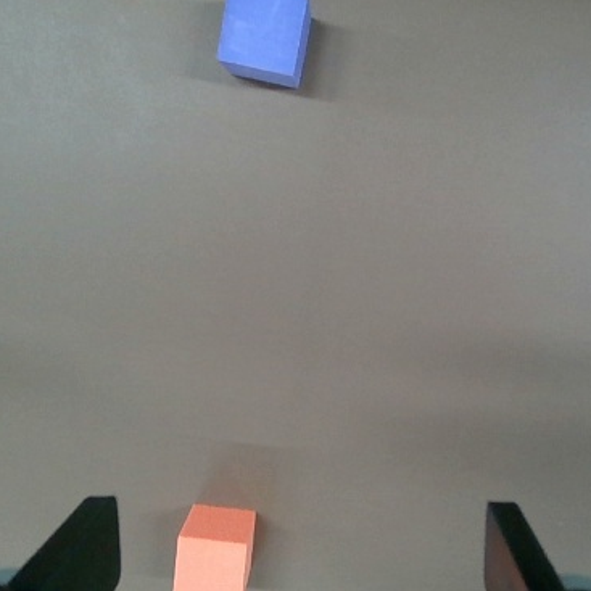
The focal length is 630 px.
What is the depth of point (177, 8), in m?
0.518
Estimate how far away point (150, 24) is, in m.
0.519
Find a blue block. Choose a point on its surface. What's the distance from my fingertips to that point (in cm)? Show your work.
Where the fingertips would meet: at (307, 512), depth ≈ 16.4 cm
Blue block: at (264, 37), depth ≈ 46.7 cm
Ahead = object depth − fingertip depth = 46.7 − 16.4 = 30.3 cm
Right of the fingertips ≈ -5.2 cm
Down from the fingertips ≈ -24.6 cm
Total distance = √(ahead² + right² + down²) = √(30.3² + (-5.2)² + (-24.6)²) = 39.4 cm
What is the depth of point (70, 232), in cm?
54.4
